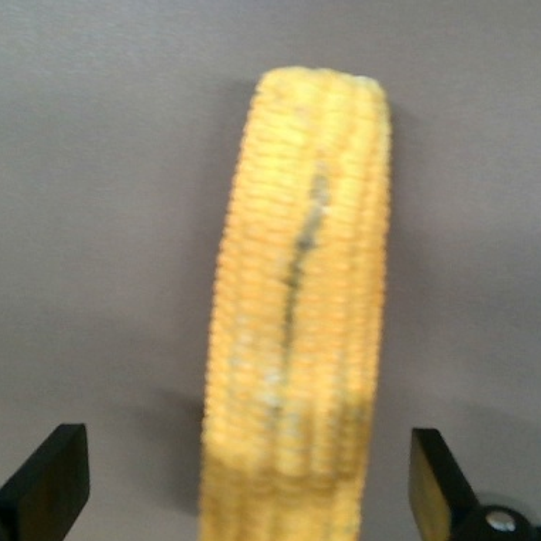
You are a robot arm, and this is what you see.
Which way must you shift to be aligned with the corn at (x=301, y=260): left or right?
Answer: right
